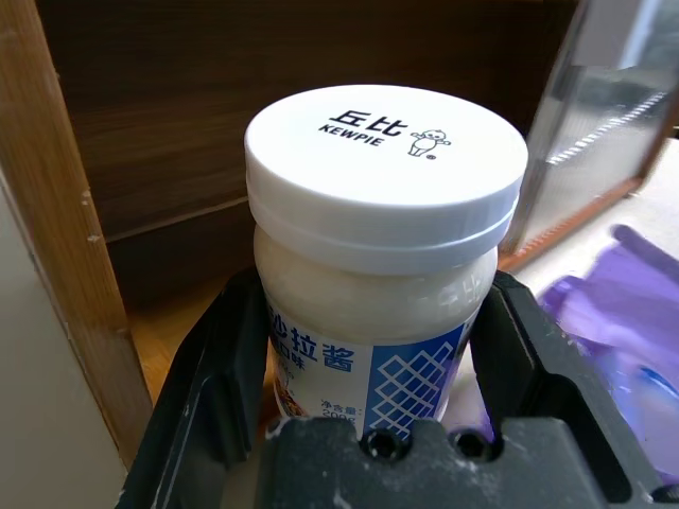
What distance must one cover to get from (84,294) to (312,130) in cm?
5.7

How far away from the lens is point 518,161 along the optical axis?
70 millimetres

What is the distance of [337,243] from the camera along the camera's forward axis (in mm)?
62

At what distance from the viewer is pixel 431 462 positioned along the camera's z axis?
2.30 inches

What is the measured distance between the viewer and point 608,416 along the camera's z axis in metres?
0.062

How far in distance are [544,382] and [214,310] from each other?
0.062 metres

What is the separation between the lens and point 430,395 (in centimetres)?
9.3

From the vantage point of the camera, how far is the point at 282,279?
7.5 cm

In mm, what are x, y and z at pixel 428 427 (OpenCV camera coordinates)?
(14, 27, 63)

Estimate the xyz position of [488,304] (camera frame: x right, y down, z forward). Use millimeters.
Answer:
(32, 11, 89)

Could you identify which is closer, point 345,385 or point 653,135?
point 345,385

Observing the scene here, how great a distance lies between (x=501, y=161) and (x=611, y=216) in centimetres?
34.4

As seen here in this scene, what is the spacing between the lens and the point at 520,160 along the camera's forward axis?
0.071 metres

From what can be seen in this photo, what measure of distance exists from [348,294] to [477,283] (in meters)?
0.025

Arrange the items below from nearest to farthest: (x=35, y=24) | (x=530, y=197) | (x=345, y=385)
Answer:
(x=35, y=24) < (x=345, y=385) < (x=530, y=197)

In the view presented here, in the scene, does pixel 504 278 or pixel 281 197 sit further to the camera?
pixel 504 278

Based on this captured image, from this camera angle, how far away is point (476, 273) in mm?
74

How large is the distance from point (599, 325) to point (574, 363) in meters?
0.188

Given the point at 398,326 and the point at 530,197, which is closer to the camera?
the point at 398,326

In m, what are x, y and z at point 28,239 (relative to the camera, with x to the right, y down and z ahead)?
(-0.057, -0.003, 0.074)

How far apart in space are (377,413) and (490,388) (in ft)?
0.082

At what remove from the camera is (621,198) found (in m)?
0.375

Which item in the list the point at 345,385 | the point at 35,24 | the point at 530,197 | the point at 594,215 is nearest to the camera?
the point at 35,24
